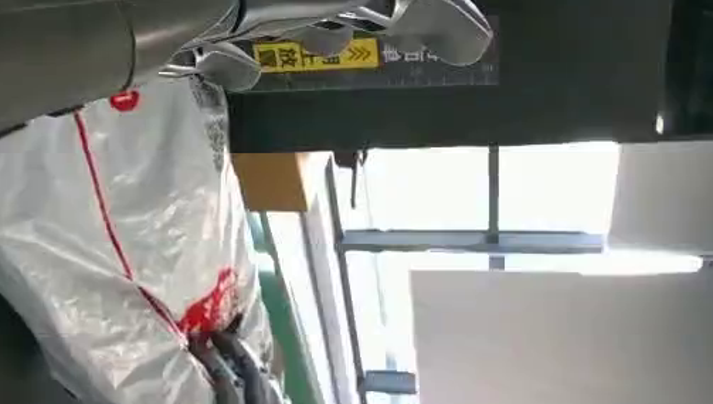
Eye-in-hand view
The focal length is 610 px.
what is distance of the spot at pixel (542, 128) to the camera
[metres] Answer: 0.435
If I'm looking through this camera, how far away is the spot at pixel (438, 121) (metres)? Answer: 0.447
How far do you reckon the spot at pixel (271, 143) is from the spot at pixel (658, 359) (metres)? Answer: 3.338
